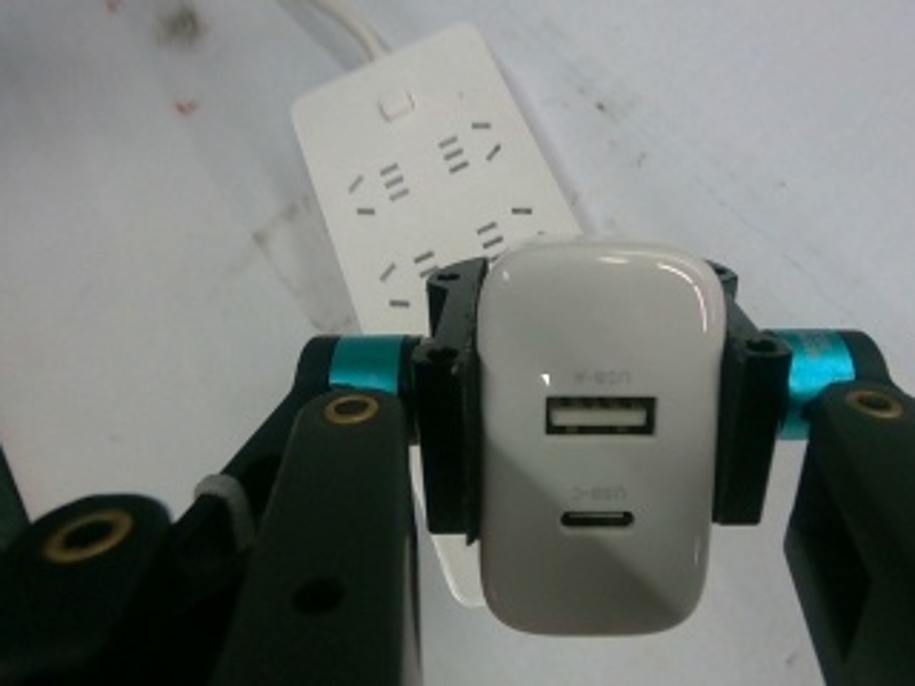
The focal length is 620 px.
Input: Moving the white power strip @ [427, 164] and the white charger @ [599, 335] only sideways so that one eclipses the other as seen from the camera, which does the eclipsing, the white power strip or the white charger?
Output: The white charger.
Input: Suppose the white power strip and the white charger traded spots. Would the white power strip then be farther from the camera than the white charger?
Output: No.
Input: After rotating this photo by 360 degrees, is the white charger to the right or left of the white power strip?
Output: Right.
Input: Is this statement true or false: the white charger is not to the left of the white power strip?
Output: True.
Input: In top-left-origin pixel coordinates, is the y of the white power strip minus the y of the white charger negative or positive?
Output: Negative.
